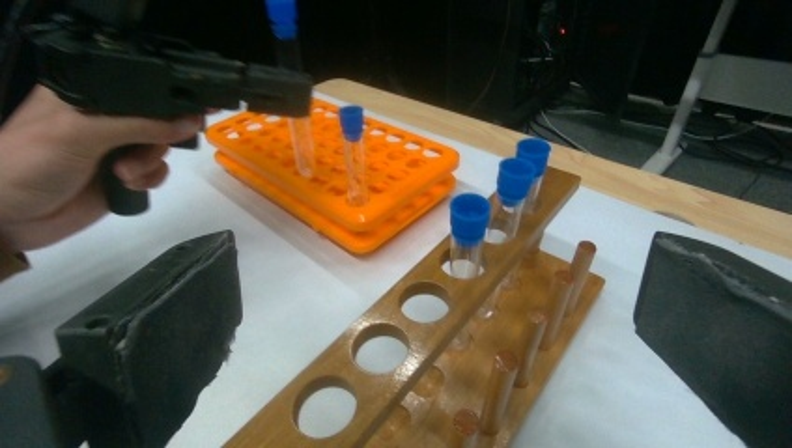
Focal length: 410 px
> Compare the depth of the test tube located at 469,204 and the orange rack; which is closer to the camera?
The test tube.
